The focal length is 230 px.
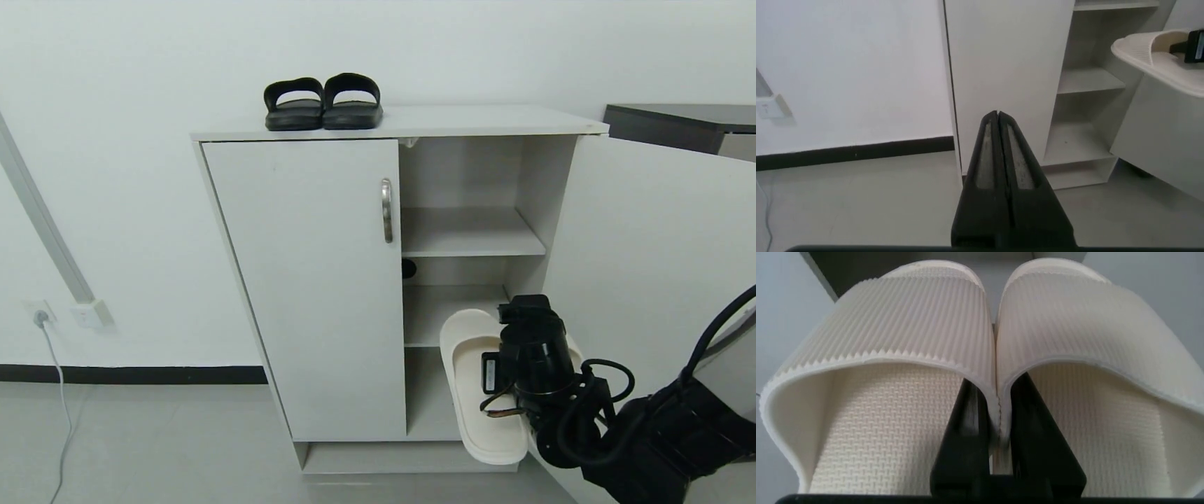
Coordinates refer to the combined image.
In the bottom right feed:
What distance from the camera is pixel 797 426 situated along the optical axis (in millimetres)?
109

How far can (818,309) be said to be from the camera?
0.269m

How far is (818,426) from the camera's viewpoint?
11.9cm

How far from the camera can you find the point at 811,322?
28.7 centimetres
